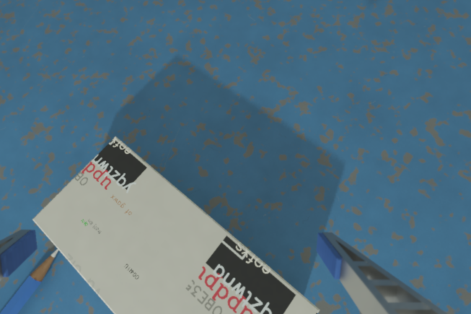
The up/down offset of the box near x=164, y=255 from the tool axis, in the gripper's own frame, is 3.5 cm down.
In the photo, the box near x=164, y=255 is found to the left of the gripper.
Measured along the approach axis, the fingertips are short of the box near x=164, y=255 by 4.5 cm.
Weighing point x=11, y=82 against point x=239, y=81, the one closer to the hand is point x=239, y=81.
